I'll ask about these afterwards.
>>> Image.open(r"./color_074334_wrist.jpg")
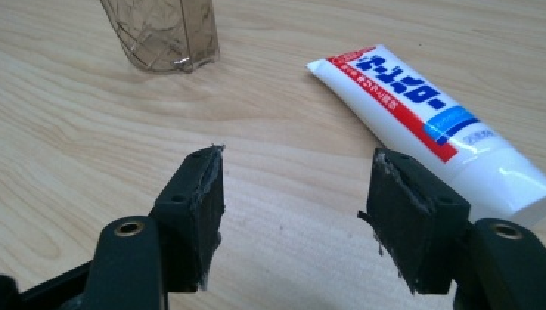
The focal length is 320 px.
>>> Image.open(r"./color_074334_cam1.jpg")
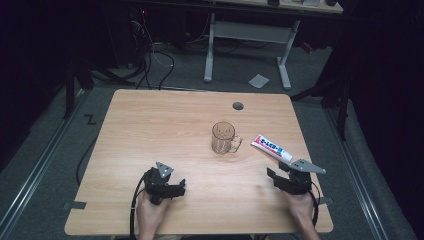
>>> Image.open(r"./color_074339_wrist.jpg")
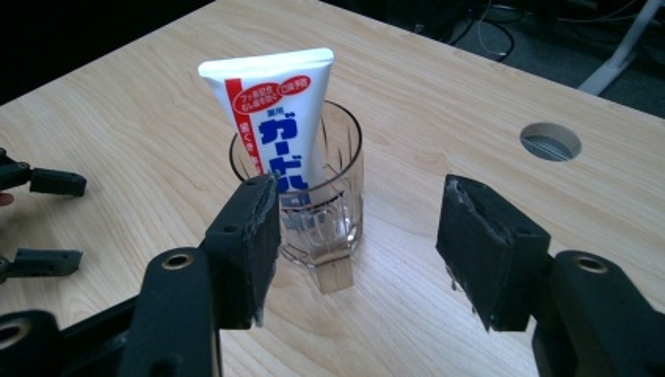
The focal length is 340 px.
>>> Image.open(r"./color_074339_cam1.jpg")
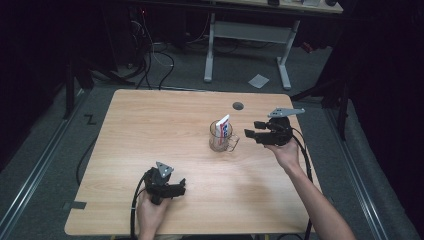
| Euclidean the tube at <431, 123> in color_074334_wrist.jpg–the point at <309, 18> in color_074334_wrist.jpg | 17.8 cm |
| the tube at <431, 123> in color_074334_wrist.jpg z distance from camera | 15.3 cm |
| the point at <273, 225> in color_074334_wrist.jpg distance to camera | 16.0 cm |
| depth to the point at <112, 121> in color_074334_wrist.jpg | 21.2 cm |
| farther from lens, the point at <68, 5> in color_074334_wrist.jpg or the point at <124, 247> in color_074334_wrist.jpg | the point at <68, 5> in color_074334_wrist.jpg |
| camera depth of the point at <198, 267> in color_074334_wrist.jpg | 7.4 cm |
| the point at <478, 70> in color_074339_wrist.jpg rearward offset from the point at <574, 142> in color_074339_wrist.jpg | 7.3 cm |
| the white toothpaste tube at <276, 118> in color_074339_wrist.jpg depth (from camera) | 16.5 cm |
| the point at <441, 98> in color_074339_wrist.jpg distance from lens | 35.9 cm |
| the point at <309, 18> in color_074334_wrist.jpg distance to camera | 28.8 cm |
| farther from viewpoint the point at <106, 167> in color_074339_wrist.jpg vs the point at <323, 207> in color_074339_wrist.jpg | the point at <106, 167> in color_074339_wrist.jpg |
